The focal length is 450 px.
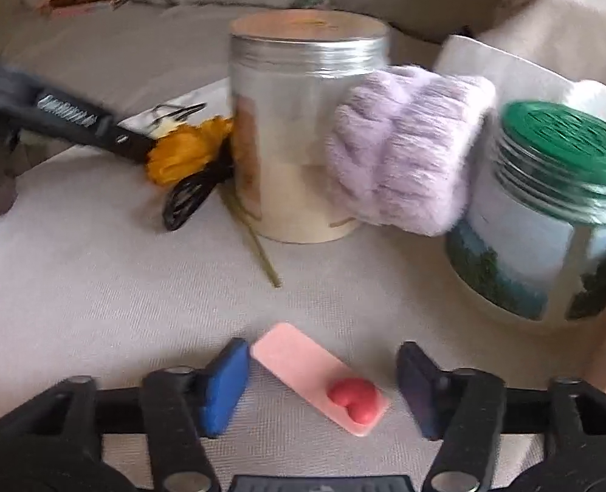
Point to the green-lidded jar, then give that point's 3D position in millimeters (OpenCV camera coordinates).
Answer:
(552,211), at (89, -13, 145)

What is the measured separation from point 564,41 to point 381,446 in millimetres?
294

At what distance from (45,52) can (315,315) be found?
1.06 metres

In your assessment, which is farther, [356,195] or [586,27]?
[586,27]

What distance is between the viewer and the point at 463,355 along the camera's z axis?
17.3cm

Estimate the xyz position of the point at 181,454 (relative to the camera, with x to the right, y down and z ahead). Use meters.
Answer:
(-0.019, 0.032, 0.064)

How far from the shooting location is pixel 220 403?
0.349 ft

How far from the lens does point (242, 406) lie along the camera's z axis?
0.16 meters

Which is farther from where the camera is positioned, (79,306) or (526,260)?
(79,306)

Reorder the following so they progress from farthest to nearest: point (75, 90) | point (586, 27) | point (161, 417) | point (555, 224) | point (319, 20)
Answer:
point (75, 90)
point (586, 27)
point (319, 20)
point (555, 224)
point (161, 417)

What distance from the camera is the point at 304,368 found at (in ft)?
0.51

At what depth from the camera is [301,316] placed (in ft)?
0.62

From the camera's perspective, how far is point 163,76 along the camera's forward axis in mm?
651

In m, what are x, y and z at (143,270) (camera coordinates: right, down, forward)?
(-0.077, 0.012, 0.211)

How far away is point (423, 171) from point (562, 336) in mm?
103

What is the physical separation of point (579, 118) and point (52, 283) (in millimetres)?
259

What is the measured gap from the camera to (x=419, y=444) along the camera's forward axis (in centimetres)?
14.3

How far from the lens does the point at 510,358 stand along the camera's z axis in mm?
170

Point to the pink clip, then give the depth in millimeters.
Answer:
[320, 387], 149 millimeters
